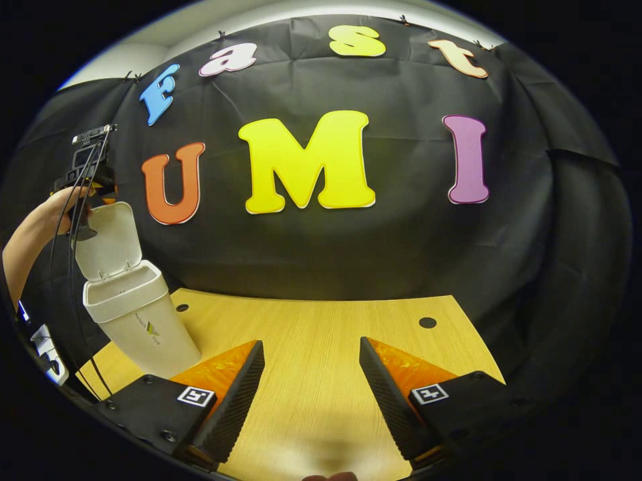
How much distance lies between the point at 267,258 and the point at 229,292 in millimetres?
271

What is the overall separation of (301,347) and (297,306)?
0.21 meters

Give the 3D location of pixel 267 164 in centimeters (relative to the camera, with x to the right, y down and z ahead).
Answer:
(-15.3, -25.0, 56.8)

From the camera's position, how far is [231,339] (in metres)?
0.54

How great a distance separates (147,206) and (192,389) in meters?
0.90

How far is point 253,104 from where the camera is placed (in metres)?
0.51

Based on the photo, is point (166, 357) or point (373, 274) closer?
point (166, 357)

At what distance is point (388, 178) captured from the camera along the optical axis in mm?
538

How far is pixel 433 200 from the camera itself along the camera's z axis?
53.7cm

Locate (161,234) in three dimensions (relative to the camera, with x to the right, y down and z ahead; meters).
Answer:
(-0.632, -0.032, 0.676)

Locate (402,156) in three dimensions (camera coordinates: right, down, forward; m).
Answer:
(0.223, -0.260, 0.512)

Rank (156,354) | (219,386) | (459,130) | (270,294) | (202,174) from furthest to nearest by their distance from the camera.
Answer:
(270,294) → (202,174) → (459,130) → (156,354) → (219,386)

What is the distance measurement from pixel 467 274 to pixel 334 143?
65.5cm

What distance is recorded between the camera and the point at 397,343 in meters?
0.50

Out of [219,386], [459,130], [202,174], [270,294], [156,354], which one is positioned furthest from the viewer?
[270,294]

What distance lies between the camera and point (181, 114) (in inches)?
20.17

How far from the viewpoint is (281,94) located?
497 millimetres

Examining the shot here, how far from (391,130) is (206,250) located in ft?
2.41

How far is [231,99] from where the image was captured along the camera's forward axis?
20.02 inches

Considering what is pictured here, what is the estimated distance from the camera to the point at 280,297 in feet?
2.46

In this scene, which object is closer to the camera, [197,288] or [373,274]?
[373,274]

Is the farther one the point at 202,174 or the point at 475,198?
the point at 202,174

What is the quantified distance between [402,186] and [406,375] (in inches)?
21.51
